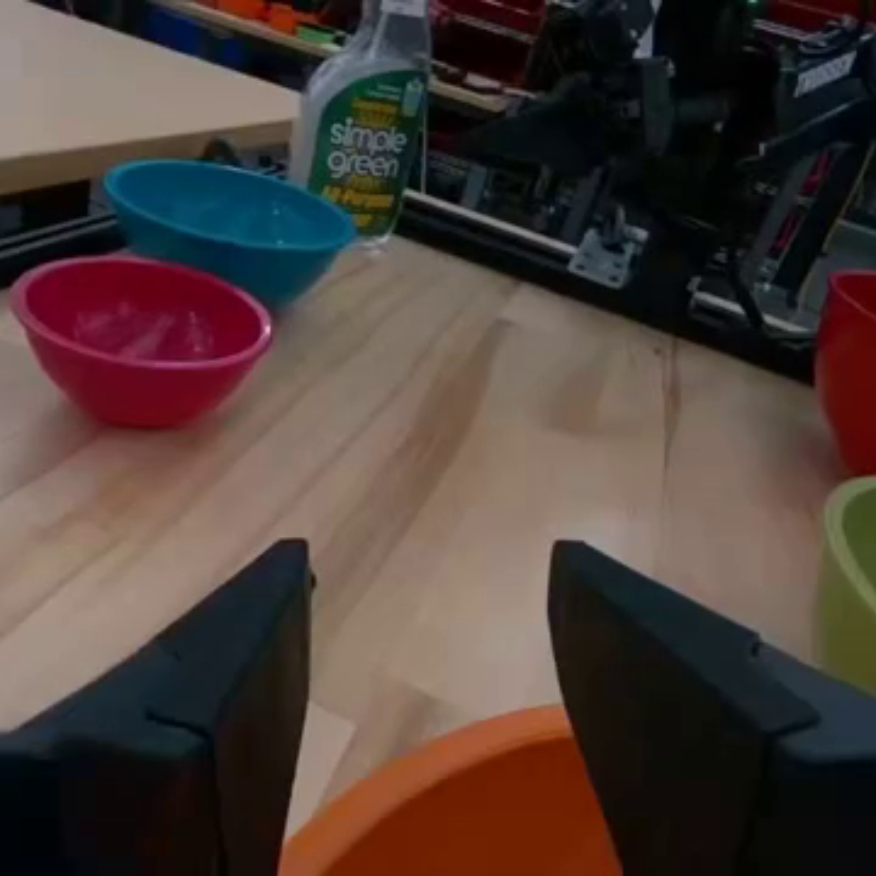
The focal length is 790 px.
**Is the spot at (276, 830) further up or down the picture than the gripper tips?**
down

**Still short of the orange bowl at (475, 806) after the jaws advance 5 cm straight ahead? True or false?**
false

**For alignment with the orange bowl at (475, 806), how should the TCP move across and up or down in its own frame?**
right 0.9 cm / down 6.2 cm

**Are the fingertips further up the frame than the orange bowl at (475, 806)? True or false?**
true

